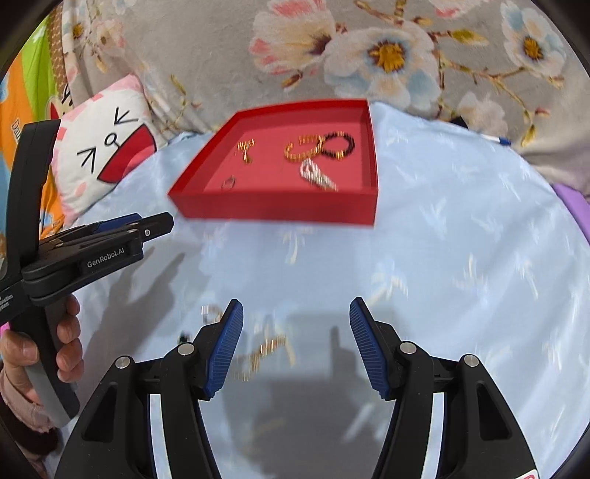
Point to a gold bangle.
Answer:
(302, 149)

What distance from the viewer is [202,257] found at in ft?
0.75

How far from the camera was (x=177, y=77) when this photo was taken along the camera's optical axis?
0.38 metres

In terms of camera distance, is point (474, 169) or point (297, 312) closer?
point (297, 312)

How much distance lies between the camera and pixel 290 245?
220 mm

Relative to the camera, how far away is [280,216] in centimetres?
23.5

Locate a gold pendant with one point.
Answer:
(317, 177)

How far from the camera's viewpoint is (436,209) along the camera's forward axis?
0.22 meters

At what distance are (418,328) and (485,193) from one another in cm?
21.8

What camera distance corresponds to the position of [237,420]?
0.390 ft

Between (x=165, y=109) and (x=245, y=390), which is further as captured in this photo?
(x=165, y=109)

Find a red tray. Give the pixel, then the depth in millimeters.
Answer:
(280, 210), 227 millimeters

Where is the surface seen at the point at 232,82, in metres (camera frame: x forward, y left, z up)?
(0.393, 0.142, 0.365)

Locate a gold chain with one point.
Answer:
[264, 354]

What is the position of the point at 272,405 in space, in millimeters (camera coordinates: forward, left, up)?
(125, 16, -105)

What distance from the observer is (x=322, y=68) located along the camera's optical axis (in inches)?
13.12

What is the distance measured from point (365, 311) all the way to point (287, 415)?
9.0 centimetres

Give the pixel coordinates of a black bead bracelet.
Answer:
(341, 144)

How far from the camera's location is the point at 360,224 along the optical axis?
0.723 ft

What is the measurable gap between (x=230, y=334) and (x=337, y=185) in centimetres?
21.8

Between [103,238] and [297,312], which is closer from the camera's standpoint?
[103,238]

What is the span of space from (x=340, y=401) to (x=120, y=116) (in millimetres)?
702
